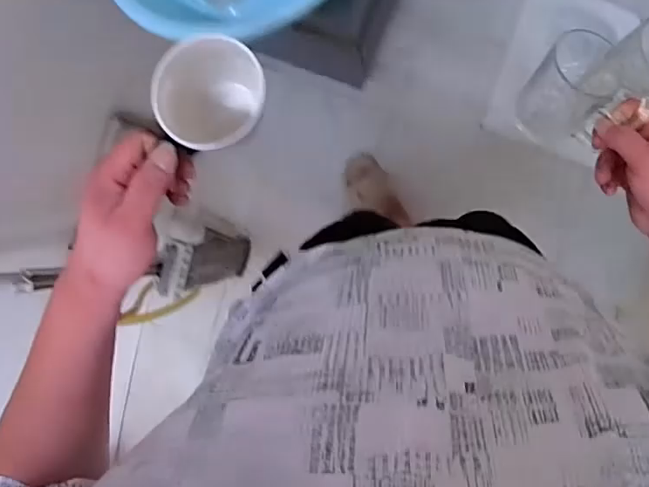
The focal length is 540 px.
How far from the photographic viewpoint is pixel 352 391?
0.28 meters

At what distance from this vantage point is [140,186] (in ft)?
1.22

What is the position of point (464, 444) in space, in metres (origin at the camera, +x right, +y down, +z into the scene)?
(0.062, 0.100, 0.243)

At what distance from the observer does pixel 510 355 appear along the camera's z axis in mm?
296

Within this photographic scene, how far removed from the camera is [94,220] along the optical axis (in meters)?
0.36

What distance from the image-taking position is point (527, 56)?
1.48 metres

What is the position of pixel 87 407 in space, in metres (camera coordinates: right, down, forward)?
(-0.201, 0.141, 0.402)

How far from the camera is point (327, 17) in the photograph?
31.95 inches

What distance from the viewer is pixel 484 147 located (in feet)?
4.98

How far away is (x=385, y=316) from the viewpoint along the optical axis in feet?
1.09

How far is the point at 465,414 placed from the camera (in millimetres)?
259
